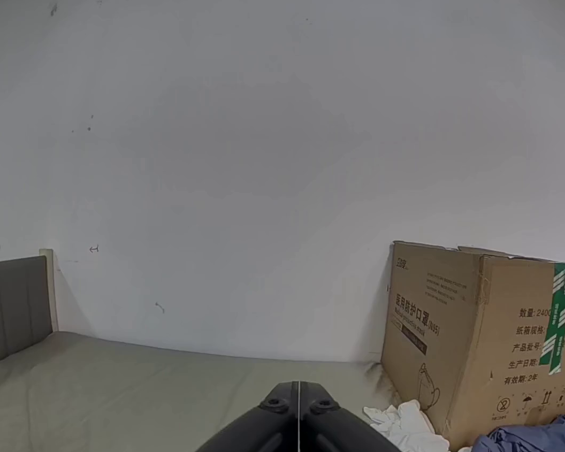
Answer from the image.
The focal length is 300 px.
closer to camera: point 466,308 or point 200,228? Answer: That would be point 466,308.
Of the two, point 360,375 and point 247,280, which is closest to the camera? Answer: Should be point 360,375.
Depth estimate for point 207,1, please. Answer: Roughly 1194 millimetres.
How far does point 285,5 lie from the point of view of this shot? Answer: Roughly 1181 millimetres.
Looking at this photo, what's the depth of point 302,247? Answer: Looks like 1157 millimetres.
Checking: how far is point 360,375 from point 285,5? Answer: approx 1603 millimetres
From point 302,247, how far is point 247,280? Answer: Approximately 247 millimetres.
